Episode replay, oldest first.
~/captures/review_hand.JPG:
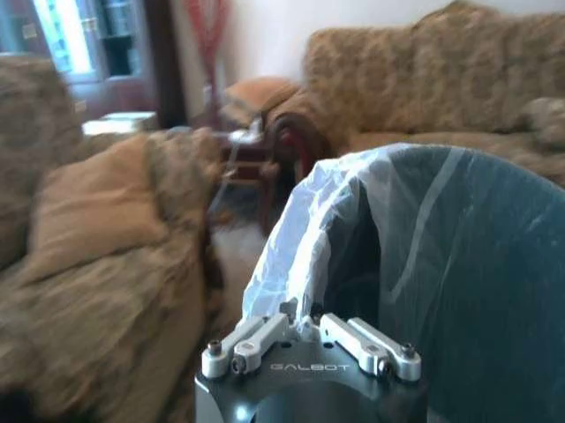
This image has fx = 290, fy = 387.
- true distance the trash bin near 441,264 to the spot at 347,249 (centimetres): 8.6
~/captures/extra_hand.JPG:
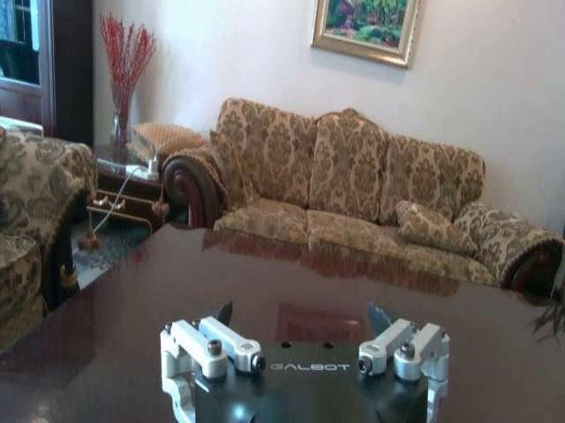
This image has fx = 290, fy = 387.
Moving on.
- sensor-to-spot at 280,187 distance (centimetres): 215.5
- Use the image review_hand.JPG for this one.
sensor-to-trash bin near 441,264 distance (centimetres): 23.1
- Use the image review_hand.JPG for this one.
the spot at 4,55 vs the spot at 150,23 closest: spot at 4,55
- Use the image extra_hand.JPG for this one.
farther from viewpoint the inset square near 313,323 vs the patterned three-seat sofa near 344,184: patterned three-seat sofa
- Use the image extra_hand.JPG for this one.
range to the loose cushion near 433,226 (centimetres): 178.1
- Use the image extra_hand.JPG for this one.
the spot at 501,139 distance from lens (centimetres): 239.5
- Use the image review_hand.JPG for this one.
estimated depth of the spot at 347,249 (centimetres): 20.7
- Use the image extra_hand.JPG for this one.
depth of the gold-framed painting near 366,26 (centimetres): 229.7
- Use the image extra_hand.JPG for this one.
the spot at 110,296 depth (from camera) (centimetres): 68.2
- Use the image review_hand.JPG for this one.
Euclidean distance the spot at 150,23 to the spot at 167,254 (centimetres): 176.4
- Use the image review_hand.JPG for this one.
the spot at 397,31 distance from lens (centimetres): 191.7
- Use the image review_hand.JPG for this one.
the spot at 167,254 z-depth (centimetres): 102.4
